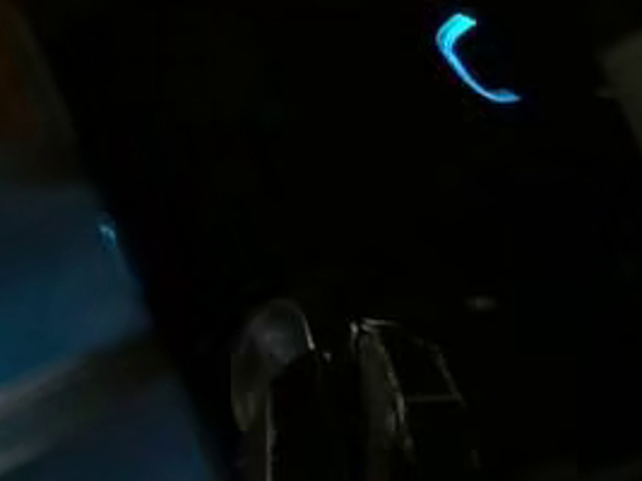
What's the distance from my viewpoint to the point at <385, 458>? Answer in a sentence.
The camera depth at the point at <385, 458> is 83 millimeters.
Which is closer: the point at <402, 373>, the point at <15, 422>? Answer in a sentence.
Of the point at <402, 373> and the point at <15, 422>, the lower depth value goes to the point at <402, 373>.
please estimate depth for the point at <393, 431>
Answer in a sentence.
Along the camera's viewing axis, the point at <393, 431> is 85 millimeters out.
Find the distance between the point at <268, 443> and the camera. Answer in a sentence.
The point at <268, 443> lies at roughly 85 millimeters from the camera.
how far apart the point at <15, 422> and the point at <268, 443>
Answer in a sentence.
distance from the point at <15, 422> to the point at <268, 443> is roughly 373 millimeters
